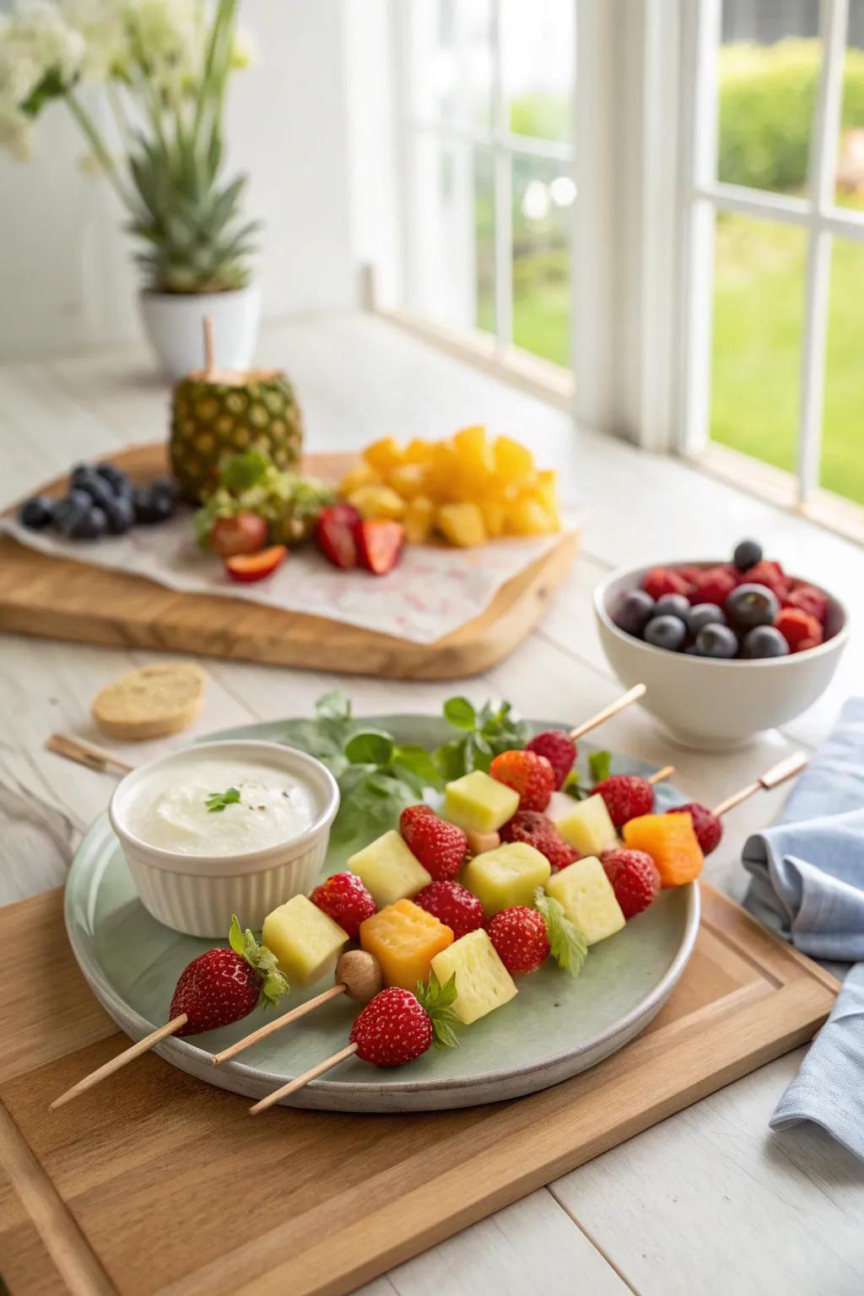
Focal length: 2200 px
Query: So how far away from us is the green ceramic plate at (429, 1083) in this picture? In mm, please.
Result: Maybe 873 mm.
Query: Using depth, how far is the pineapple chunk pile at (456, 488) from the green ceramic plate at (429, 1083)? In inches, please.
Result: About 22.8 in, straight-line.
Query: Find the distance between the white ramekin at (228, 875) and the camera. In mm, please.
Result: 935 mm from the camera.
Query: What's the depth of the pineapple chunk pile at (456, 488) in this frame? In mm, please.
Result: Around 1384 mm.
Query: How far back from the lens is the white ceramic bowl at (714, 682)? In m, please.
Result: Somewhere near 1.083 m.
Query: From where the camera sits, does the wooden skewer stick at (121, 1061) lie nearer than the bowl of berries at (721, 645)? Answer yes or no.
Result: Yes
